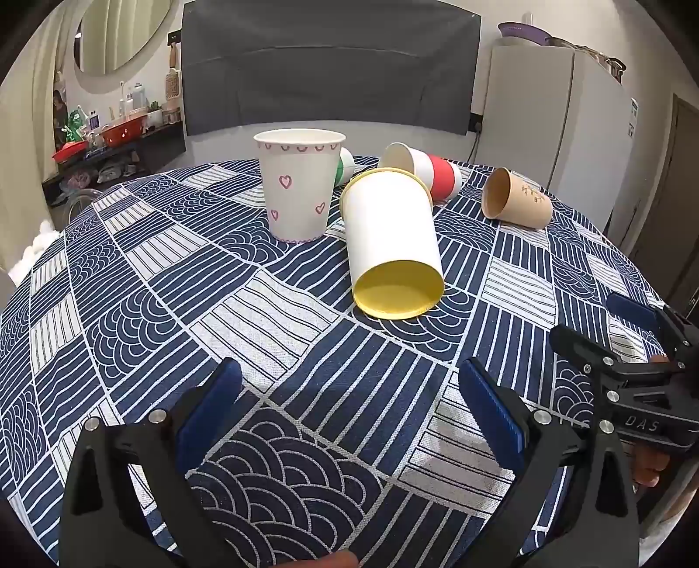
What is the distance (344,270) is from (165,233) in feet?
0.660

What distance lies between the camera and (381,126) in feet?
2.995

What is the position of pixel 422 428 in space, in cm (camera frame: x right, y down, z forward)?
(3.7, 7.1, 11.6)

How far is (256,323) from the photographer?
16.0 cm

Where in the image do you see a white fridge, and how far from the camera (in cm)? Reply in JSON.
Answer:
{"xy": [546, 118], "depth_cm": 56.5}

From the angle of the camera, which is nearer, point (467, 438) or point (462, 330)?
point (467, 438)

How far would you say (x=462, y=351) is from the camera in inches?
5.99

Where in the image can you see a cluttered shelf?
(114, 131)

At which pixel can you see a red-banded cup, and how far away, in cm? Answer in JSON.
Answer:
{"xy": [430, 171], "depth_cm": 26.8}

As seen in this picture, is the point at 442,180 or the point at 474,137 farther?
the point at 474,137

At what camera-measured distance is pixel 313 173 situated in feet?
0.611

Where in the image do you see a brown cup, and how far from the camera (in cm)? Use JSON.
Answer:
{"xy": [515, 199], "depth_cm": 25.8}

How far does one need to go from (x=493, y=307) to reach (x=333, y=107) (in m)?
0.951

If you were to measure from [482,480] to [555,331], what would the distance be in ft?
0.324

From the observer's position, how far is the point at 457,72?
0.759 meters

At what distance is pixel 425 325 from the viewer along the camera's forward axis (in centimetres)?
16.7

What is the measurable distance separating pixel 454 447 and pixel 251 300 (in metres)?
0.152

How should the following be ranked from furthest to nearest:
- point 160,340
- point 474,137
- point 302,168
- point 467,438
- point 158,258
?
point 474,137 > point 158,258 > point 302,168 > point 160,340 > point 467,438

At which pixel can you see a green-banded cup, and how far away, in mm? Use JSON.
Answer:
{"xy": [346, 165], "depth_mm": 299}

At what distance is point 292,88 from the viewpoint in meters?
0.766

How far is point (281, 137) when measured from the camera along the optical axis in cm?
20.2

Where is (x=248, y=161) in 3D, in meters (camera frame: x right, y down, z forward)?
(-0.178, -0.220, 0.423)
